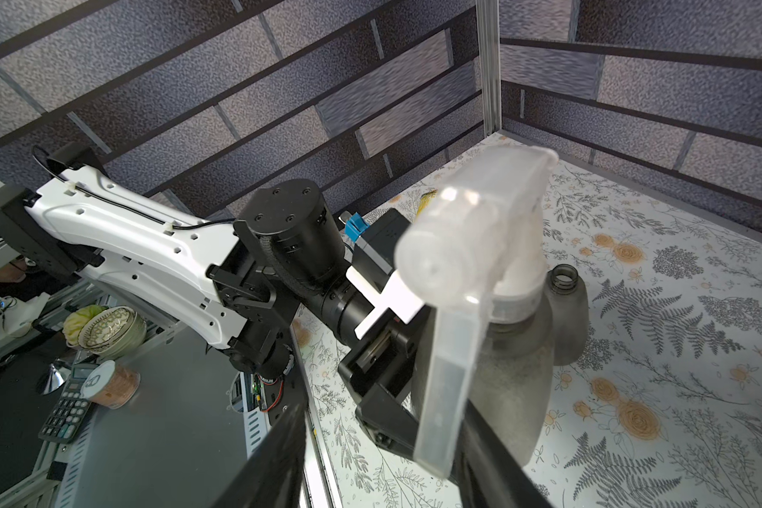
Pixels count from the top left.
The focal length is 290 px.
the bottle at pixel x=565, y=291 left/right of gripper = Right.
distance from camera to the bottle at pixel x=565, y=291 = 339 millimetres.
